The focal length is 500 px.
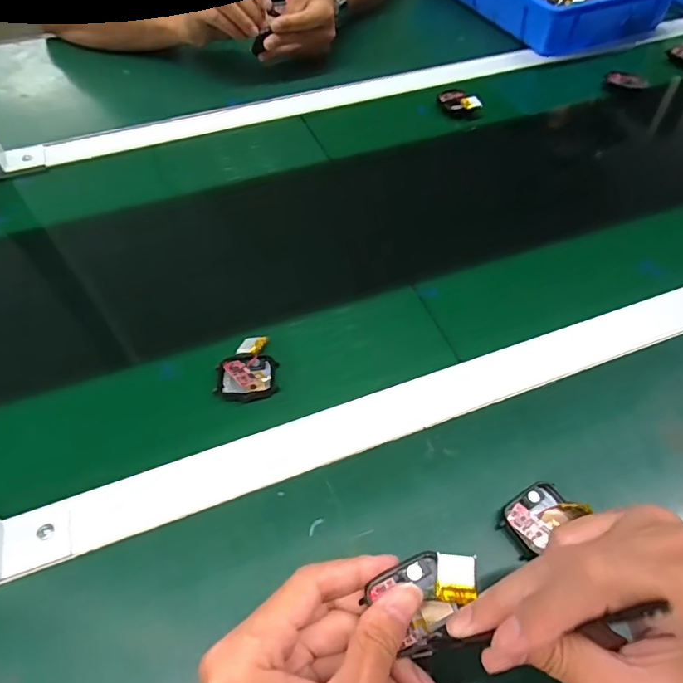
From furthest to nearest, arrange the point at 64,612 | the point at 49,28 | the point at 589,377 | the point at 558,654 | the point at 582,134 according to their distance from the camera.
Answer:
the point at 582,134 → the point at 49,28 → the point at 589,377 → the point at 64,612 → the point at 558,654

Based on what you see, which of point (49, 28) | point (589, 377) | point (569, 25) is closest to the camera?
point (589, 377)

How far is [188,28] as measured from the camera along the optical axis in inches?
25.24

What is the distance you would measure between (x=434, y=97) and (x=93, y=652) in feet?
2.130

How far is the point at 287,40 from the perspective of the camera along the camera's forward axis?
64.9 centimetres

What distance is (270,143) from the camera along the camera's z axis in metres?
0.593

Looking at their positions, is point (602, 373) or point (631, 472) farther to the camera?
point (602, 373)

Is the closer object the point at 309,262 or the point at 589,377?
the point at 589,377

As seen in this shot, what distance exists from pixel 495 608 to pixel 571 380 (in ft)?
0.752

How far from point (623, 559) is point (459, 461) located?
6.71 inches

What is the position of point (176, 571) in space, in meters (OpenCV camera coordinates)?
(-0.101, 0.143, 0.306)

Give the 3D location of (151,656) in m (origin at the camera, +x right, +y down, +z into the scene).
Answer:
(-0.108, 0.181, 0.282)

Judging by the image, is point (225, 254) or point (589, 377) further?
point (225, 254)

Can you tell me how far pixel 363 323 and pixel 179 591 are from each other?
0.246m

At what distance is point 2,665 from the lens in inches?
10.91

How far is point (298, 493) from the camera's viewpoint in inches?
13.24

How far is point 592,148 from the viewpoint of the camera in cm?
132.4

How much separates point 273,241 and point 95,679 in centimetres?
51.7

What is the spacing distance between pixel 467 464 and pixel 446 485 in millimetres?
23

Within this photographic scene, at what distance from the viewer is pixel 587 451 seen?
1.143ft

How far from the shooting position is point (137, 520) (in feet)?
1.090

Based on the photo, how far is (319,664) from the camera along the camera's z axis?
235 millimetres

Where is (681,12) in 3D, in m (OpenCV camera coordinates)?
(0.517, -0.496, 0.754)
